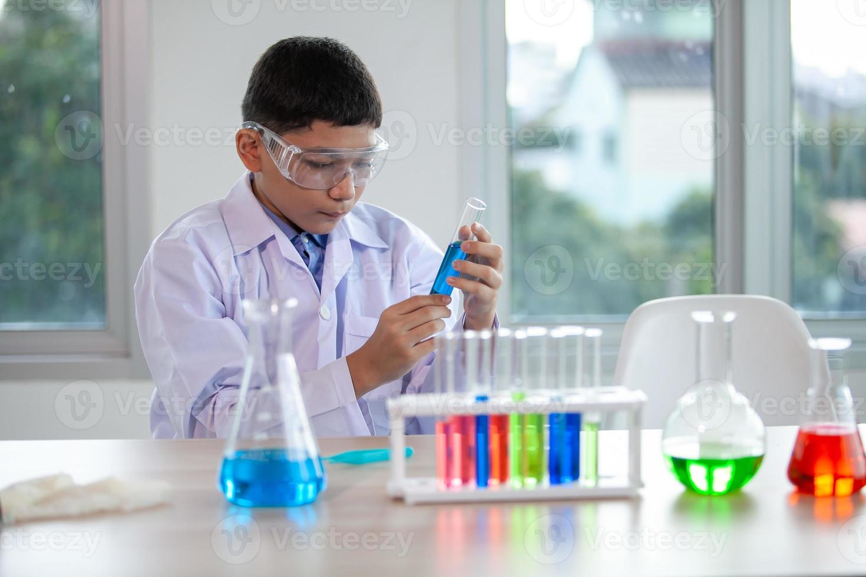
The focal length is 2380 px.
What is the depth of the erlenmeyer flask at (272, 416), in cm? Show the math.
Edge pixels: (261, 300), (273, 507)
Real span ≈ 17.6 cm
Apparent span = √((273 − 261)² + (507 − 300)²) = 207 px
Distance from the camera = focal length × real span ÷ apparent span = 2380 × 17.6 ÷ 207 = 202.4 cm
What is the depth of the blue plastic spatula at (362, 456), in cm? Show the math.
Edge pixels: (325, 461), (413, 451)
Real span ≈ 8.1 cm
Apparent span = √((413 − 325)² + (461 − 451)²) = 89 px
Distance from the camera = focal length × real span ÷ apparent span = 2380 × 8.1 ÷ 89 = 216.6 cm
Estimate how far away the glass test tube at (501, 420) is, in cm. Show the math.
Edge pixels: (502, 328), (499, 484)
Real span ≈ 13.5 cm
Apparent span = √((502 − 499)² + (484 − 328)²) = 156 px
Distance from the camera = focal length × real span ÷ apparent span = 2380 × 13.5 ÷ 156 = 206.0 cm
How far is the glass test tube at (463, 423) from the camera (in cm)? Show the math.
Edge pixels: (462, 333), (459, 485)
Real span ≈ 13.2 cm
Apparent span = √((462 − 459)² + (485 − 333)²) = 152 px
Distance from the camera = focal length × real span ÷ apparent span = 2380 × 13.2 ÷ 152 = 206.7 cm
